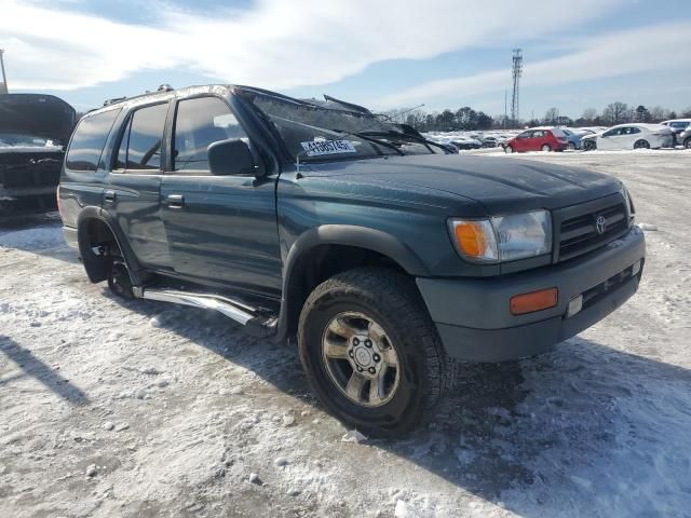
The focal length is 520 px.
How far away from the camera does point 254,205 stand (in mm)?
3139

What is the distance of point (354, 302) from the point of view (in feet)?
8.55

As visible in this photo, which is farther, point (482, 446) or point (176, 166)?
point (176, 166)

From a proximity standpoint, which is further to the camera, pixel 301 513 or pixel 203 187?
pixel 203 187

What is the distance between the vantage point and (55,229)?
941cm

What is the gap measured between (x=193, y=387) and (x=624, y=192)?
2954 millimetres

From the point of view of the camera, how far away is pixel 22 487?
2457 mm

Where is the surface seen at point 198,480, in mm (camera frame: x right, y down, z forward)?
(-693, 1043, 2459)

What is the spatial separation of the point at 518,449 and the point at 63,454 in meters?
2.33

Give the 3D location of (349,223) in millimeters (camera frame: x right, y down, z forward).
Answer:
(19, -177, 2637)

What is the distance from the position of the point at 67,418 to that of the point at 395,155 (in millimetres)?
2610

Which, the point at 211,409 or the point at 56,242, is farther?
the point at 56,242

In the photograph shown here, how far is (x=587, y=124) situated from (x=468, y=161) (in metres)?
80.9

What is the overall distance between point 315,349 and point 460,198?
115 centimetres

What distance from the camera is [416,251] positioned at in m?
2.40

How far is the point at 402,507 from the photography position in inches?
87.8

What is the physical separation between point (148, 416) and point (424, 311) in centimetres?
176

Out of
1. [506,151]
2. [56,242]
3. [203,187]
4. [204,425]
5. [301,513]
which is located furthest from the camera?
[506,151]

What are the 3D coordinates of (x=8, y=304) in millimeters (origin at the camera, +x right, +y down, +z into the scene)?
(-3294, 448, 5105)

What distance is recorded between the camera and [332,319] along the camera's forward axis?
9.06 feet

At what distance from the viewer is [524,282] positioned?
2285 mm

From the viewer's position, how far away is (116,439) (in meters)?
2.83

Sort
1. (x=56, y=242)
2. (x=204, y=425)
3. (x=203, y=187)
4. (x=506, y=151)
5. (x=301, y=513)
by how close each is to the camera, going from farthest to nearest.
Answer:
(x=506, y=151) > (x=56, y=242) > (x=203, y=187) > (x=204, y=425) > (x=301, y=513)
